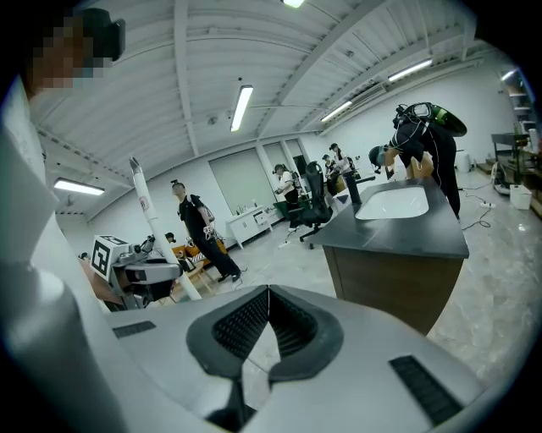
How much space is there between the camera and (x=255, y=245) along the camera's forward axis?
9.395 feet

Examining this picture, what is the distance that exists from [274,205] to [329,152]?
3.351 meters

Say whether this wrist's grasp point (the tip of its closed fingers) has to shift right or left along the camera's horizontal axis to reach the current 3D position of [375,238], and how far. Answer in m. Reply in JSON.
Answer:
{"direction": "right", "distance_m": 0.302}

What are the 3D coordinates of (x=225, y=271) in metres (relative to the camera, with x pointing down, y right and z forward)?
(0.774, -0.700, 1.840)

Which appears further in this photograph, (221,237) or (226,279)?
(221,237)

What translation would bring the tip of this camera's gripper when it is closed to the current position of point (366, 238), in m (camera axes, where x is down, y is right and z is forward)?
(0.000, 0.287, 0.218)

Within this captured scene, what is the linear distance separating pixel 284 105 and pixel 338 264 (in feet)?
10.395

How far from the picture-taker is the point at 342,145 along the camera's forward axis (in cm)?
404.4

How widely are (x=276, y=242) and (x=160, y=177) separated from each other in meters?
3.297

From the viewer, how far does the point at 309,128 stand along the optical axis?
3866 millimetres

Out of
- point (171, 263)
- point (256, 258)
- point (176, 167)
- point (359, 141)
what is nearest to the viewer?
point (171, 263)

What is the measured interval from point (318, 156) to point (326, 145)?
32.41 inches

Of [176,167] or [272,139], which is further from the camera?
[272,139]

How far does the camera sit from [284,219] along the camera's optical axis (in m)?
3.856

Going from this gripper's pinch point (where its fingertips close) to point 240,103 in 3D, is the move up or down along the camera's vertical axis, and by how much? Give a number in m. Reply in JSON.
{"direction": "up", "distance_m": 1.900}

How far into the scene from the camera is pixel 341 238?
1.297 ft

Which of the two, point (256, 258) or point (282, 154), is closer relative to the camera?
point (256, 258)

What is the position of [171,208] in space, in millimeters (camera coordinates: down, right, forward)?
(-314, -2496, 2730)

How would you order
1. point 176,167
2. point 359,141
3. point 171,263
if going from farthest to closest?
point 359,141
point 176,167
point 171,263

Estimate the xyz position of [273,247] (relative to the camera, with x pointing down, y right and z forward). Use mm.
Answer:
(506, 38, 2408)

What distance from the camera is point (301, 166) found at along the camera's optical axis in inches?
164.94

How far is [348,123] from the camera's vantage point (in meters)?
3.455

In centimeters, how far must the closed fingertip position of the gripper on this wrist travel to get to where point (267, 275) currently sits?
169.9

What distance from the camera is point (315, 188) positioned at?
1539mm

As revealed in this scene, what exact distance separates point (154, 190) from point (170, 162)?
0.820 m

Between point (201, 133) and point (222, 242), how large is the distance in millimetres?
2492

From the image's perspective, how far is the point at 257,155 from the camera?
3607 mm
